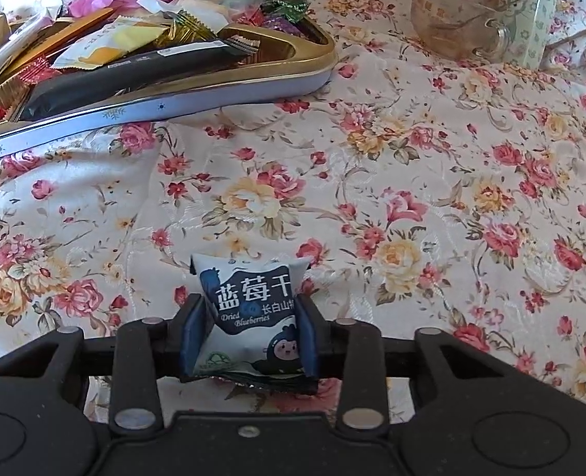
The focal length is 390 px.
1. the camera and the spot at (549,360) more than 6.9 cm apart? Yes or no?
Yes
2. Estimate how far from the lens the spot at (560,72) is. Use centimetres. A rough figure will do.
37 cm
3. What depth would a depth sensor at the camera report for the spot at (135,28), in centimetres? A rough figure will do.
21 cm
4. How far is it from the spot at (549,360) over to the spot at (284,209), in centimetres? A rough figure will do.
17 cm
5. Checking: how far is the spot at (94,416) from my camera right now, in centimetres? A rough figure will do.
13 cm
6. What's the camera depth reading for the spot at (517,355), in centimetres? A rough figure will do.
16 cm
